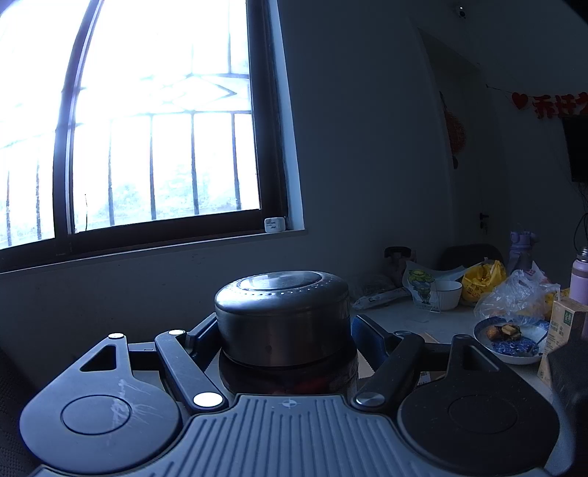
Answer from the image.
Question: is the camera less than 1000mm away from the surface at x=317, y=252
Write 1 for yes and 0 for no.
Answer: 1

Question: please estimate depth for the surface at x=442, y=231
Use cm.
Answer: 109.9cm.

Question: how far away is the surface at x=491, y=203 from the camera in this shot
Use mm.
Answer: 1732mm from the camera.

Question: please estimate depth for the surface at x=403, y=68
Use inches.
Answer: Roughly 39.9in from the viewpoint.

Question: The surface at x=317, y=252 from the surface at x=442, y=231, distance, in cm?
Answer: Somewhere around 67.2cm.

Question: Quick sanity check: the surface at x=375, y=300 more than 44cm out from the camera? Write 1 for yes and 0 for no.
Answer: 1

